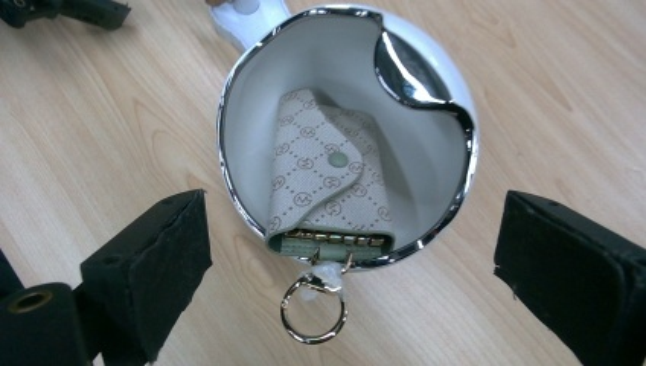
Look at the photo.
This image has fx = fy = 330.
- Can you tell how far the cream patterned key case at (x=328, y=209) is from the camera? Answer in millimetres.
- The camera is 159 mm from the cream patterned key case at (x=328, y=209).
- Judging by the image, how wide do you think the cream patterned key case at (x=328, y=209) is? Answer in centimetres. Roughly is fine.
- My estimate is 6 cm.
